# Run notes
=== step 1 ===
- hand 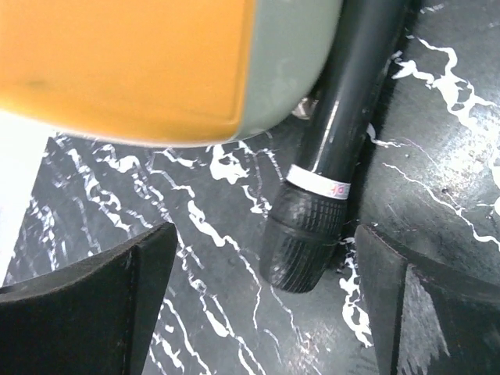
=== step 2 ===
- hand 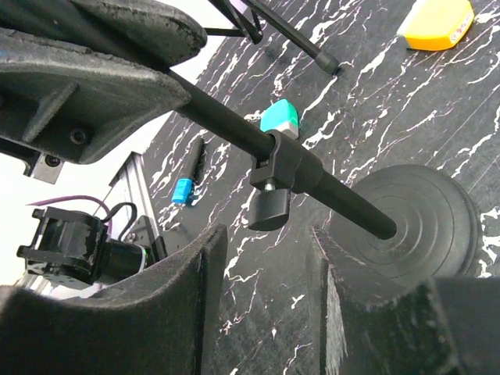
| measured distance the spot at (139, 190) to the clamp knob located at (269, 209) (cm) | 54.4 |
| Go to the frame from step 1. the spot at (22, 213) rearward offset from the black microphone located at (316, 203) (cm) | 36.2 |
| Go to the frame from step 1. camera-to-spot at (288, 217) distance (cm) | 18.6 |
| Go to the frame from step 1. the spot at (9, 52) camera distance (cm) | 8.2 |
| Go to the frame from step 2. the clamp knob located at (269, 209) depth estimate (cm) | 14.4 |
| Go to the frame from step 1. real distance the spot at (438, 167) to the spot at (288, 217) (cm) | 8.6 |
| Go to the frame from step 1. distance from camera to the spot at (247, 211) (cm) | 25.9 |
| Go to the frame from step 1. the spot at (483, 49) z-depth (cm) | 16.0 |
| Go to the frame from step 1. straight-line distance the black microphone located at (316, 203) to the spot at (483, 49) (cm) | 11.5 |
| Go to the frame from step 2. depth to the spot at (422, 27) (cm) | 28.0 |
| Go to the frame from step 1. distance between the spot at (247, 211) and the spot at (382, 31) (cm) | 15.1 |
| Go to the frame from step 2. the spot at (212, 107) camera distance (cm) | 12.9 |
